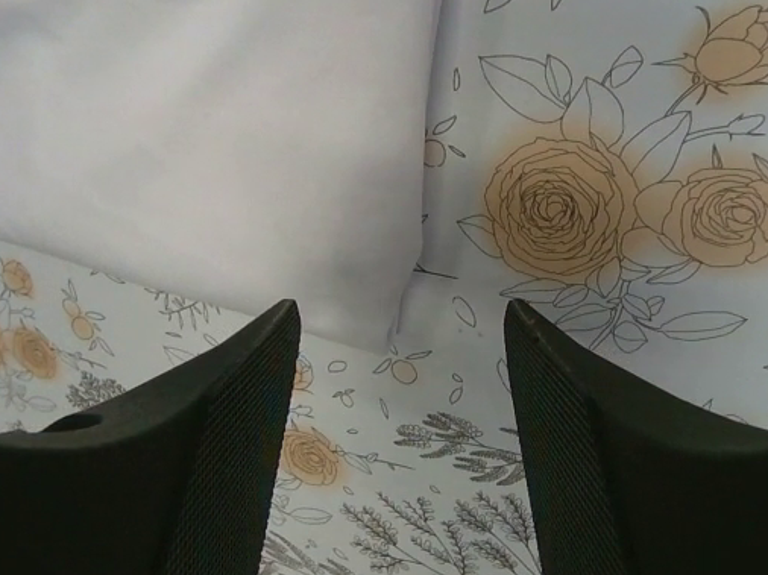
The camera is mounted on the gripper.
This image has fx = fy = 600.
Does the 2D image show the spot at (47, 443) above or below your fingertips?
below
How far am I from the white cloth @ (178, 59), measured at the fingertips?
approx. 9.7 centimetres
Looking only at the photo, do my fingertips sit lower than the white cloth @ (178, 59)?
yes
